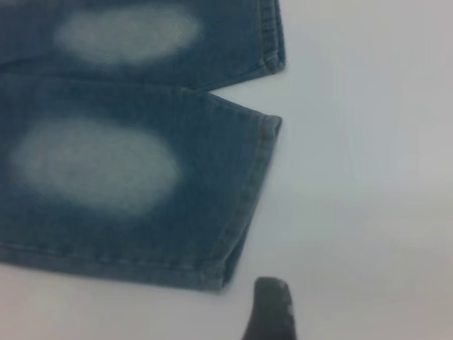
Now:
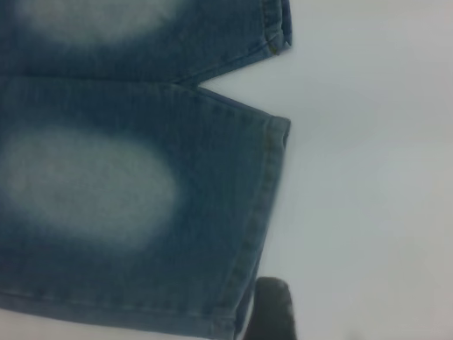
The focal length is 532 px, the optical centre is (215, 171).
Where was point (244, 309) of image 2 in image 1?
[232, 263]
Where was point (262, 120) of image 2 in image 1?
[257, 116]
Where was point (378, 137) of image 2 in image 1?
[358, 132]
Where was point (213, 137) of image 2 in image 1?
[214, 129]
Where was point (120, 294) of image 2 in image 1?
[118, 251]
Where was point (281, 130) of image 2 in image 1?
[274, 122]
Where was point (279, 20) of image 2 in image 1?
[276, 49]
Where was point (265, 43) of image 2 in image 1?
[262, 63]
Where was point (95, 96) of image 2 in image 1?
[115, 96]
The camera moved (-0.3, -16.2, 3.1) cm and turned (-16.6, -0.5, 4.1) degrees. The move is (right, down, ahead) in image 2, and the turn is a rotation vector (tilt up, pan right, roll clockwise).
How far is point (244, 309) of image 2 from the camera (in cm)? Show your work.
Match in image 1: (232, 263)
Lens distortion: small
With the camera's turn undone = (232, 263) rotated by (16.6, 0.5, -4.1) degrees = (237, 106)
Parallax in y = 106 − 309 = -203 px
Pixels from centre = 106 − 171 = -65 px
Depth = (focal length × move down − pixels from centre × move ahead) ÷ parallax = (532 × (-16.2) − (-65) × 3.1) ÷ (-203) = (-8618.4 − (-201.5)) ÷ (-203) = -8416.9 ÷ (-203) = 41.5 cm
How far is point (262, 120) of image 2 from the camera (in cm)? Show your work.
Match in image 1: (257, 116)
Lens distortion: small
With the camera's turn undone = (257, 116) rotated by (16.6, 0.5, -4.1) degrees = (255, -53)
Parallax in y = -53 − 120 = -173 px
Pixels from centre = -53 − 171 = -224 px
Depth = (focal length × move down − pixels from centre × move ahead) ÷ parallax = (532 × (-16.2) − (-224) × 3.1) ÷ (-173) = (-8618.4 − (-694.4)) ÷ (-173) = -7924 ÷ (-173) = 45.8 cm
